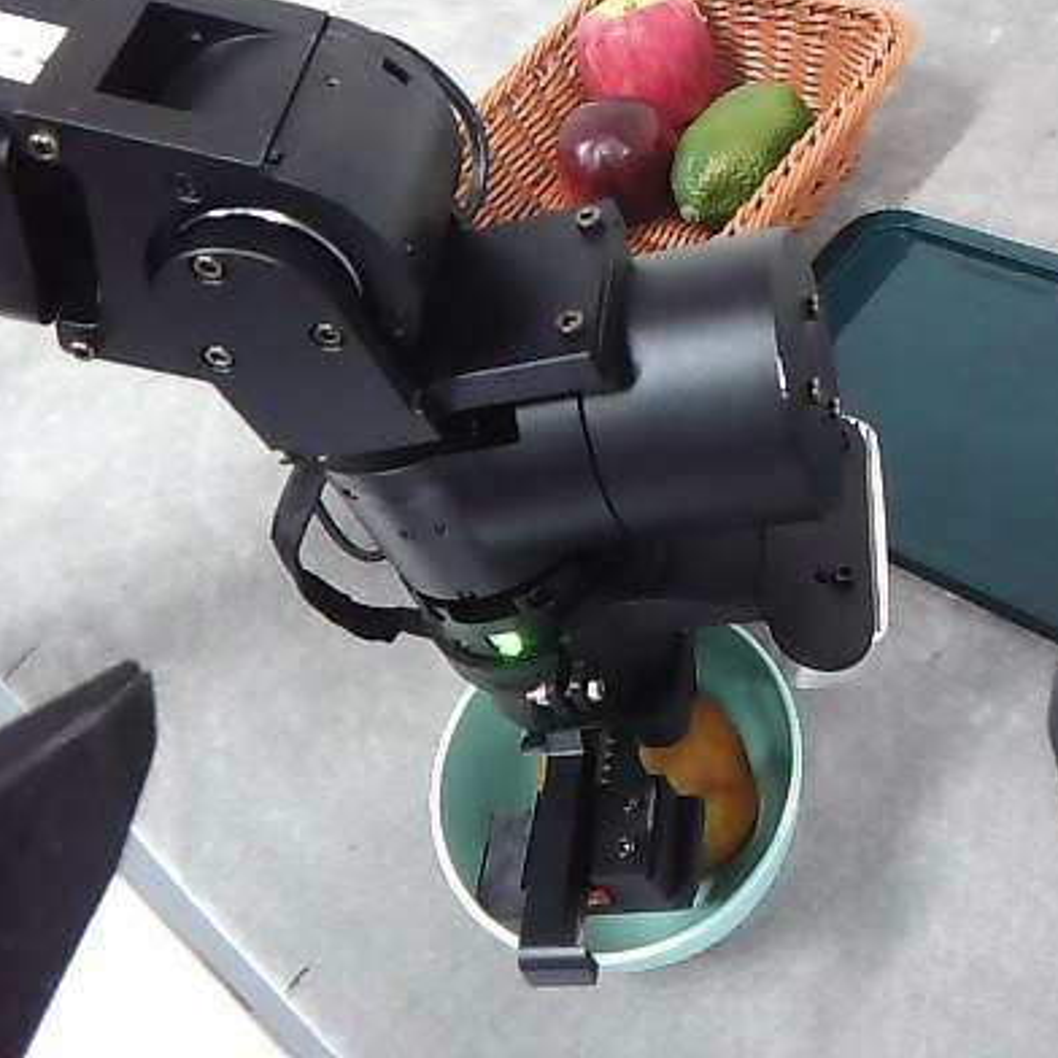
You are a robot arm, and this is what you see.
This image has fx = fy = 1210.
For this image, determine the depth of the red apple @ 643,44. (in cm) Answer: 59.7 centimeters.
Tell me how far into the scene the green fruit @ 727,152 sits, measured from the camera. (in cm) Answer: 54.8 centimeters.
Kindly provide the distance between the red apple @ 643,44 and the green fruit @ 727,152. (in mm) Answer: 87 millimeters.
